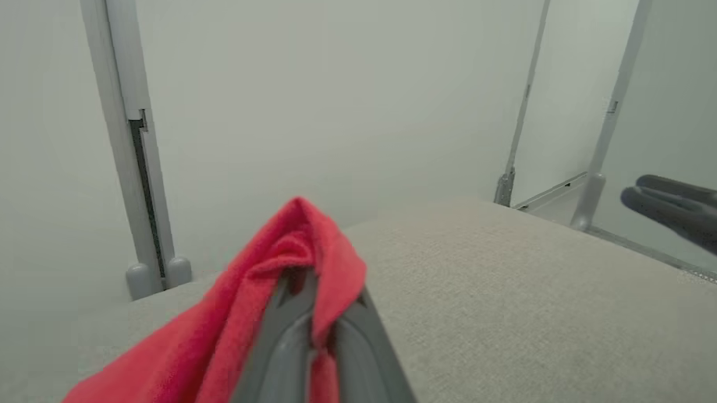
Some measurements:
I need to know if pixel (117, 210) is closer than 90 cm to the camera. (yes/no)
yes
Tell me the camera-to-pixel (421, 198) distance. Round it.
102 cm
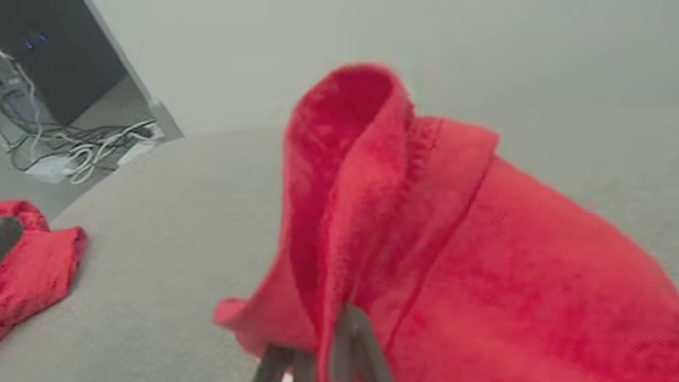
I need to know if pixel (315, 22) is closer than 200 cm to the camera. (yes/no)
yes
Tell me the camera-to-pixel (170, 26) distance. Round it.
103 cm
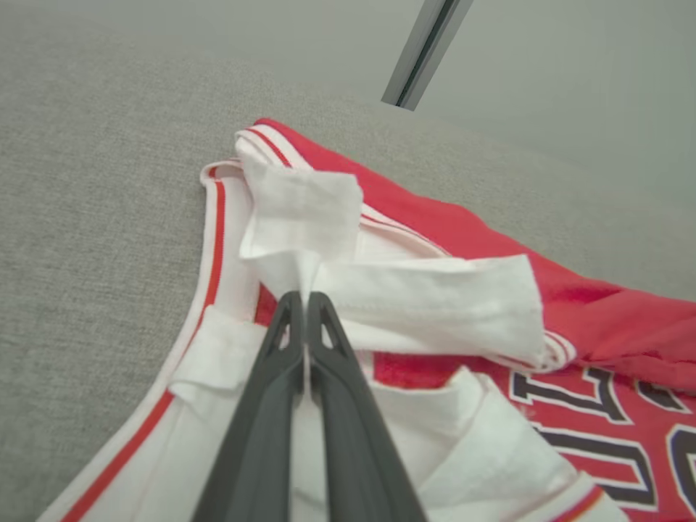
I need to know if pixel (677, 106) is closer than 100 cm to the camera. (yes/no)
yes
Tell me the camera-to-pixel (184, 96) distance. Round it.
22 cm
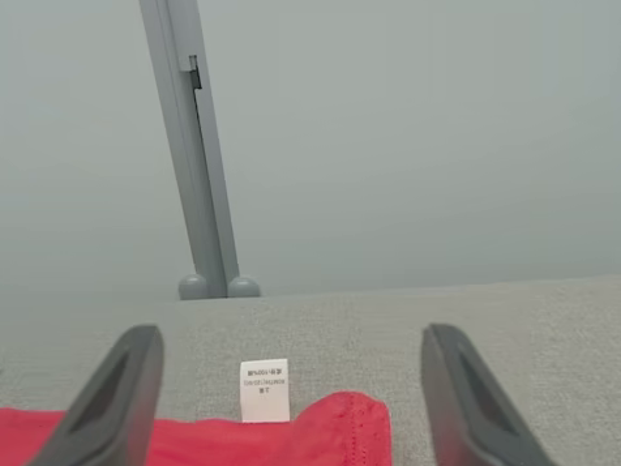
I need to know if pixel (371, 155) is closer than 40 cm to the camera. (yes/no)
no
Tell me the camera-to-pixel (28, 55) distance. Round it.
72 cm
